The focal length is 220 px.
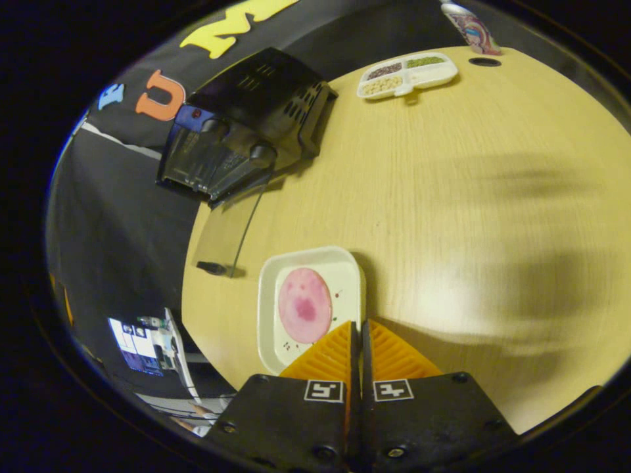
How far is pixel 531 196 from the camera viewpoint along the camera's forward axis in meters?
0.085

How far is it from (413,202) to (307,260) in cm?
11.3

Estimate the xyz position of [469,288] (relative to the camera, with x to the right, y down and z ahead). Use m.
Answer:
(0.099, 0.039, 0.106)

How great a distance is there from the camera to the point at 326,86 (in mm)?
294

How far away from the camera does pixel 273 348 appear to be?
20.2cm

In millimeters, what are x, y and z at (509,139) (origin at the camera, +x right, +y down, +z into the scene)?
(156, -98, 100)

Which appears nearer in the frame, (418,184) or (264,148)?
(418,184)

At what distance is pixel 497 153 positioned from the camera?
0.356ft

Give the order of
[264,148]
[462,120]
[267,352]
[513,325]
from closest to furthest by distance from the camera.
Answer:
1. [513,325]
2. [462,120]
3. [267,352]
4. [264,148]

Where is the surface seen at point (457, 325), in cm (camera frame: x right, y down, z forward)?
(9.0, 6.8, 10.3)

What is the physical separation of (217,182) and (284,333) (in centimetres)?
37.7

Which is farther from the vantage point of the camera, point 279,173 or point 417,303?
point 279,173

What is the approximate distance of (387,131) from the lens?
20.0 cm

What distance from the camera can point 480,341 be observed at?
0.285 ft

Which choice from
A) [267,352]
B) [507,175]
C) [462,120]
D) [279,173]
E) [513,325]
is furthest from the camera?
[279,173]

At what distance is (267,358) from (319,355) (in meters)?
0.132

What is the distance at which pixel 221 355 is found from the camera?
354mm

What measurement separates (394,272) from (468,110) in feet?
0.663

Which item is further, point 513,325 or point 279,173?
point 279,173

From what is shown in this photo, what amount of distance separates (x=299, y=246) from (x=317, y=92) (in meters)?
0.289

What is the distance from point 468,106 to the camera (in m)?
0.132

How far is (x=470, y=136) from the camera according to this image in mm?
129

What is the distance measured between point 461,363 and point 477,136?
0.209 m
